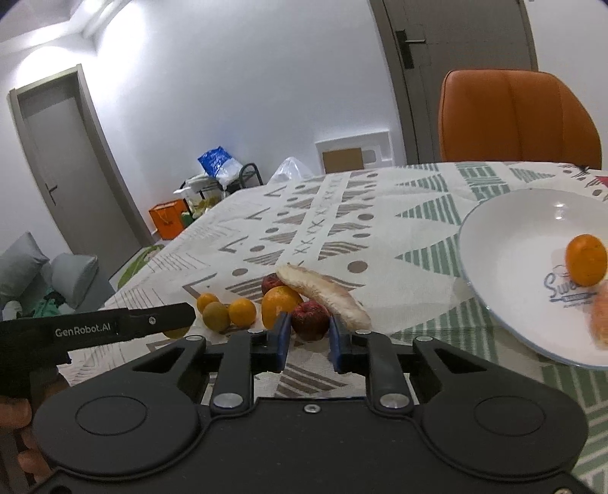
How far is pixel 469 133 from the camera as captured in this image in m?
0.524

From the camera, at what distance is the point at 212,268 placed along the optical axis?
329mm

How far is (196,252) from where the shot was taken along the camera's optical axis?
15.27 inches

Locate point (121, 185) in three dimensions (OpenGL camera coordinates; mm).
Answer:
(-1804, 623, -2188)

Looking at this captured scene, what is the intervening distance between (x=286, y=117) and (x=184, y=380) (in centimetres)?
179.8

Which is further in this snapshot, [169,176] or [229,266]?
[169,176]

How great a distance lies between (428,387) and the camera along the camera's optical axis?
0.069 meters

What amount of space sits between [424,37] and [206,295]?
160.1 centimetres

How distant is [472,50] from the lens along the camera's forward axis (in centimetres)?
104.2

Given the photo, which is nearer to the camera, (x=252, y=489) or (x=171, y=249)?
(x=252, y=489)

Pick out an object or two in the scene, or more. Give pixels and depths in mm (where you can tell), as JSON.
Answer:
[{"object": "dark red fruit", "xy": [310, 320], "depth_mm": 127}, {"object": "small orange", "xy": [586, 260]}, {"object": "white plate", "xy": [509, 243], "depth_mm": 210}, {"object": "pale elongated fruit", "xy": [323, 296]}]

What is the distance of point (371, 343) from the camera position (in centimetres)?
9.1

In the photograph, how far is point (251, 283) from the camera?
0.914 feet

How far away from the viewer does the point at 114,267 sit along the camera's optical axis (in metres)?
2.247

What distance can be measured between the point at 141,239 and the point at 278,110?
192.1 cm

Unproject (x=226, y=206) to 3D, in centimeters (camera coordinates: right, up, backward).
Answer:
(-16.5, 8.5, -52.3)

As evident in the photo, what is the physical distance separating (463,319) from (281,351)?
0.144 metres

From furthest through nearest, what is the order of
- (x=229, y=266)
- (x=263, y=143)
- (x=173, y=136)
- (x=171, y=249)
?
(x=173, y=136), (x=263, y=143), (x=171, y=249), (x=229, y=266)
